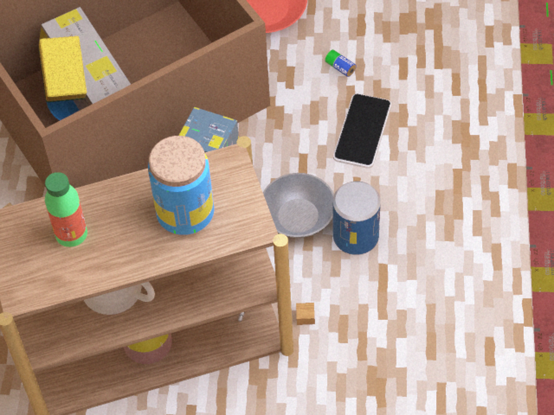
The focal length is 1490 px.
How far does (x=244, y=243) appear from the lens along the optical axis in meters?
2.024

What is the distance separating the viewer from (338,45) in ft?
8.590

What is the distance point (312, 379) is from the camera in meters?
2.269

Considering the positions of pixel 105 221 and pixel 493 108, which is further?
pixel 493 108

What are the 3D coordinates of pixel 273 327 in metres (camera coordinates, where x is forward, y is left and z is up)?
(2.309, 0.005, -0.185)

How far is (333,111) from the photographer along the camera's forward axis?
254.1cm

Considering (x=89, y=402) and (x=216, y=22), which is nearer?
(x=89, y=402)

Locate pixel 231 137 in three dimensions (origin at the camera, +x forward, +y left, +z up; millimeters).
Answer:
(2293, 70, 107)

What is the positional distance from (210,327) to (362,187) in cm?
32.1

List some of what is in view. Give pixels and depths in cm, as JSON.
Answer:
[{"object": "can", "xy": [356, 217], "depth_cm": 229.4}, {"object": "bowl", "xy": [299, 204], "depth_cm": 243.6}]

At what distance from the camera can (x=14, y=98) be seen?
7.575 ft

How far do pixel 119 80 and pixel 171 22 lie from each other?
254 mm

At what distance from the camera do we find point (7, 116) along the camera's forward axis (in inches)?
96.97

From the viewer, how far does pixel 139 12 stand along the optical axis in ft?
8.671

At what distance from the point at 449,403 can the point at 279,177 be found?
46.6cm

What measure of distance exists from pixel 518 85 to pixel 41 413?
98.6 cm

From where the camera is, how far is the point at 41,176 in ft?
8.076

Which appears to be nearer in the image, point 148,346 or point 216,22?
point 148,346
